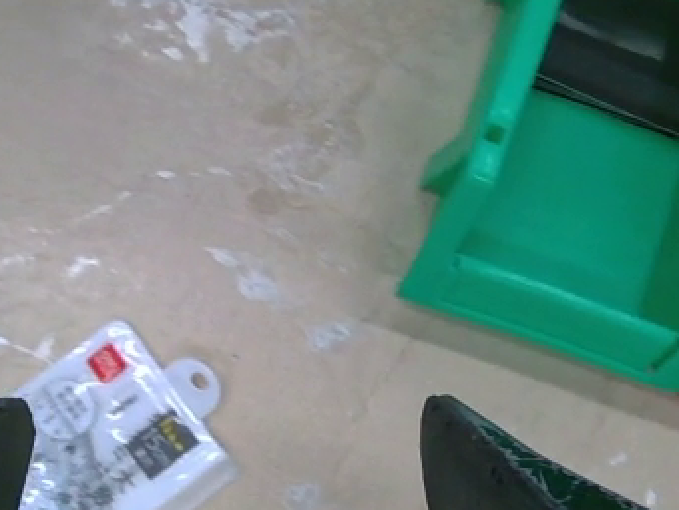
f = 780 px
Could you tell me how far apart the surface at (x=323, y=94) and the white packet @ (x=98, y=457) really are?
a: 671 mm b: 432 mm c: 179 mm d: 278 mm
c
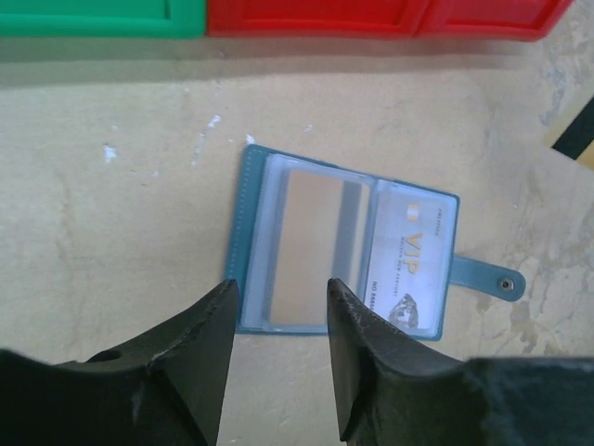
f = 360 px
Could you tell me how far apart the tan card @ (x=311, y=245) and the VIP card @ (x=408, y=269) really are?
a: 120 mm b: 71 mm
b
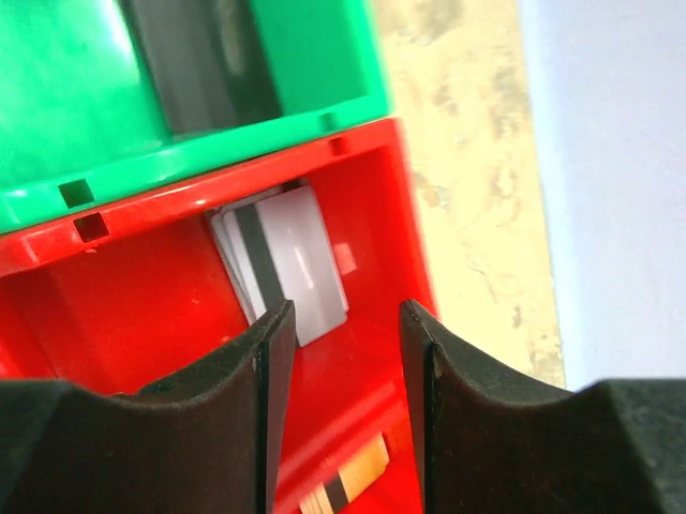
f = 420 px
Could you tell me how far apart the silver-grey card @ (x=289, y=268) and the gold card @ (x=348, y=482) really are?
a: 81 mm b: 153 mm
b
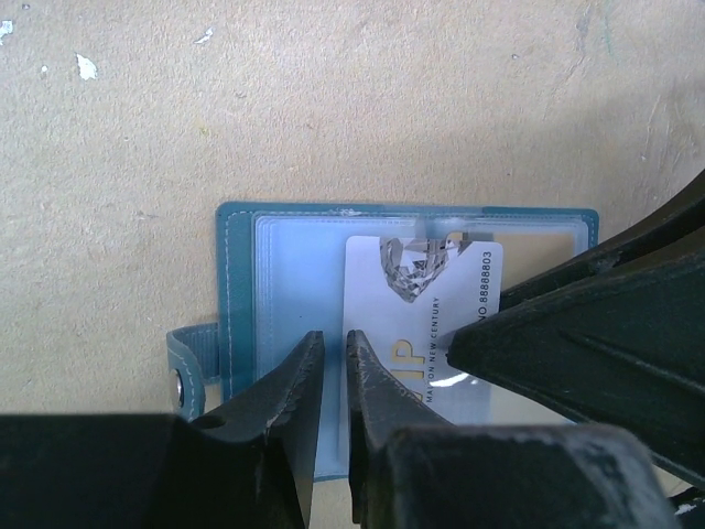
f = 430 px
Could you tell me how far apart the surface at (x=570, y=117) and the silver-white credit card @ (x=419, y=321) really are?
a: 45 mm b: 111 mm c: 70 mm
b
